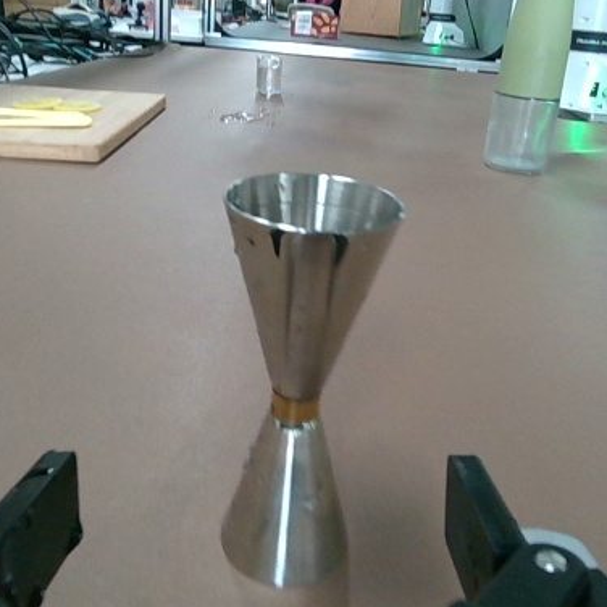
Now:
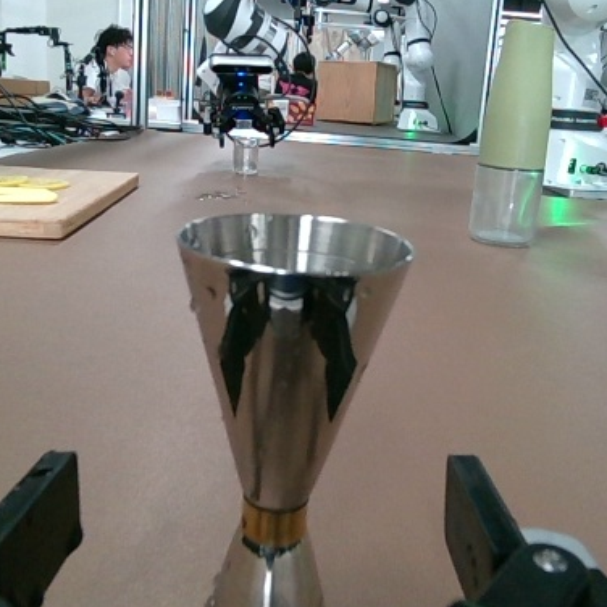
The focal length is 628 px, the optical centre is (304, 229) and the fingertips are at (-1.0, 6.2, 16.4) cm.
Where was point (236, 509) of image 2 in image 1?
[265, 399]
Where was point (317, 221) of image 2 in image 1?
[331, 180]
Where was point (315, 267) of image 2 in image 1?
[329, 217]
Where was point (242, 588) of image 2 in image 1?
[271, 454]
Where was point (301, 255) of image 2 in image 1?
[318, 207]
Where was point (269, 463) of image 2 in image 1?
[291, 368]
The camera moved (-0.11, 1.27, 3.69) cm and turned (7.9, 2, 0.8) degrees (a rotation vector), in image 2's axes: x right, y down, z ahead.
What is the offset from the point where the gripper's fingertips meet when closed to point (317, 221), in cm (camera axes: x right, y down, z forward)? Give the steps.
Match in image 1: (331, 180)
Lens distortion: small
With the camera's turn undone = (331, 180) rotated by (-7.9, -2, -0.8) degrees = (309, 267)
Parallax in y = 267 - 221 = 46 px
Pixels from centre = 267 - 229 = 38 px
Depth = (focal length × move down - pixels from centre × move ahead) / parallax = (628 × 1.27 - 38 × 3.69) / 46 = (797.56 - 140.22) / 46 = 657.34 / 46 = 14.3 cm
Right of the camera = (x - centre x) × depth / focal length = (317 - 304) × 14.3 / 628 = 0.3 cm
Down from the camera = (y - centre y) × depth / focal length = (221 - 229) × 14.3 / 628 = -0.2 cm
From the fingertips = (right, down, depth) - fingertips = (0.3, -0.2, 14.3) - (-1.0, 6.2, 16.4) = (1.3, -6.4, -2.1) cm
Would closing now pinch that exact spot? no
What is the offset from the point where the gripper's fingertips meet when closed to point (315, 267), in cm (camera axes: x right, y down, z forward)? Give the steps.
Match in image 1: (329, 217)
Lens distortion: small
With the camera's turn undone = (329, 217) rotated by (-7.9, -2, -0.8) degrees = (308, 304)
Parallax in y = 304 - 267 = 37 px
Pixels from centre = 304 - 229 = 75 px
Depth = (focal length × move down - pixels from centre × move ahead) / parallax = (628 × 1.27 - 75 × 3.69) / 37 = (797.56 - 276.75) / 37 = 520.81 / 37 = 14.1 cm
Right of the camera = (x - centre x) × depth / focal length = (315 - 304) × 14.1 / 628 = 0.2 cm
Down from the camera = (y - centre y) × depth / focal length = (267 - 229) × 14.1 / 628 = 0.9 cm
From the fingertips = (right, down, depth) - fingertips = (0.2, 0.9, 14.1) - (-1.0, 6.2, 16.4) = (1.2, -5.3, -2.3) cm
Would closing now pinch that exact spot? no
